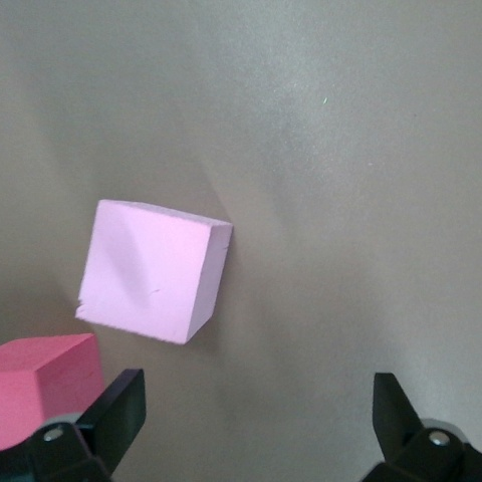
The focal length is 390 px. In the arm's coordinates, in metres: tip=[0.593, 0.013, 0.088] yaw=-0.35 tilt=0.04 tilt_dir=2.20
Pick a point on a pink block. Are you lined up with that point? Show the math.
Pink block: pixel (157, 258)
Where the gripper would land: (274, 330)
Gap right in the picture ≈ -0.055 m
Gap up in the picture ≈ 0.054 m
Picture right, in the arm's axes = (cos(yaw), sin(yaw)) = (cos(-0.35), sin(-0.35)) = (0.939, -0.343)
Picture up, in the arm's axes = (-sin(yaw), cos(yaw)) = (0.343, 0.939)
Move = gap right × picture right + gap up × picture up = -0.055 × (0.939, -0.343) + 0.054 × (0.343, 0.939) = (-0.033, 0.070) m
New position = tip + move = (0.593, 0.013) + (-0.033, 0.070) = (0.560, 0.083) m
Length of the move = √((-0.033)² + 0.070²) = 0.077 m
Lined up (within 0.02 m)? 0.077 ≥ 0.02, so no
